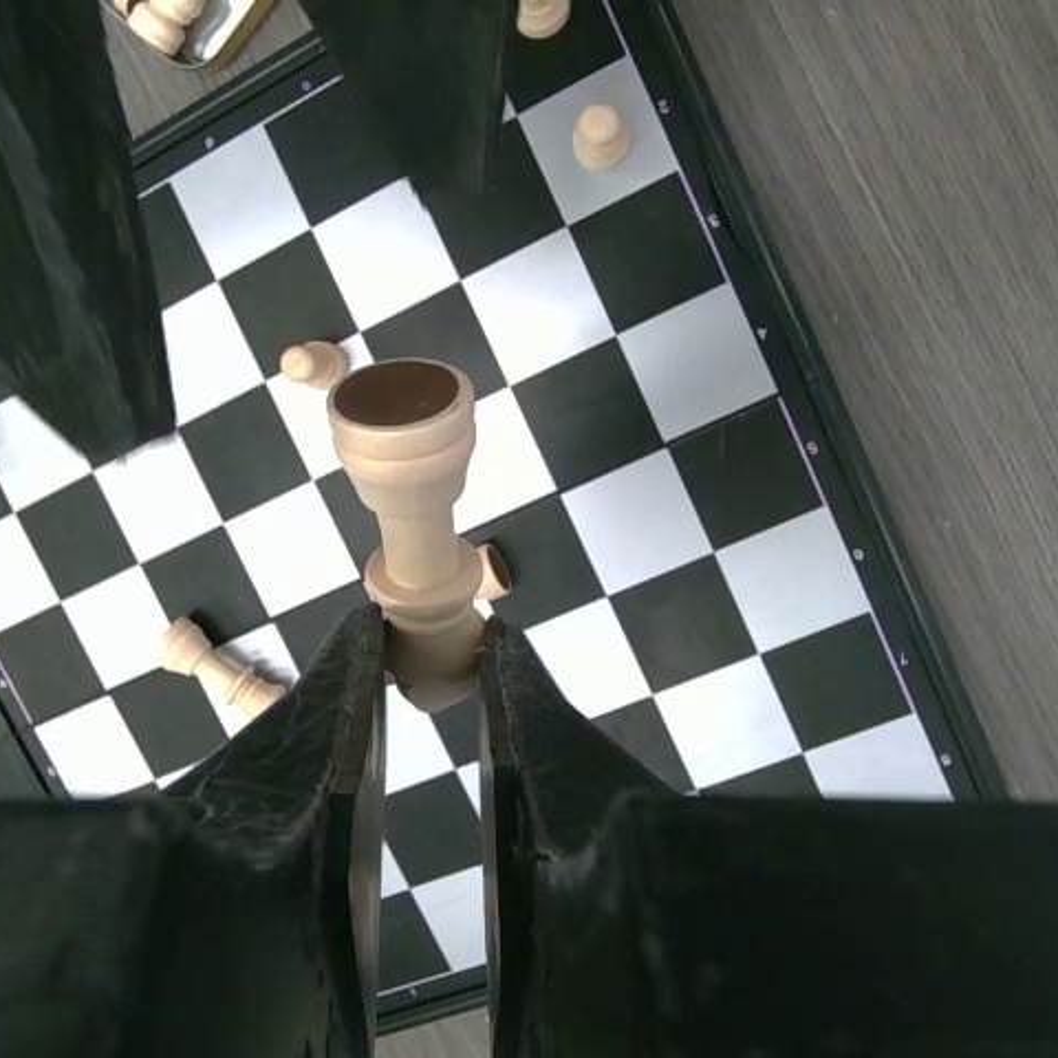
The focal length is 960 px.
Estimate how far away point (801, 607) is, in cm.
29.2
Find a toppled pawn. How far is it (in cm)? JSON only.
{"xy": [186, 655], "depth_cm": 31.7}
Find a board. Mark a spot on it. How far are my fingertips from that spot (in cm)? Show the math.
Where the fingertips would meet: pixel (435, 640), depth ≈ 14.9 cm
Board: pixel (713, 611), depth ≈ 29.7 cm
Ahead = object depth − fingertip depth = 29.7 − 14.9 = 14.8 cm
Right of the fingertips ≈ 8.3 cm
Down from the fingertips ≈ 0.8 cm
Straight-line distance = √(ahead² + right² + down²) = √(14.8² + 8.3² + 0.8²) = 17.0 cm
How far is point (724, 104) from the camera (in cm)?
28.8
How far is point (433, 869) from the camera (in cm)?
33.2
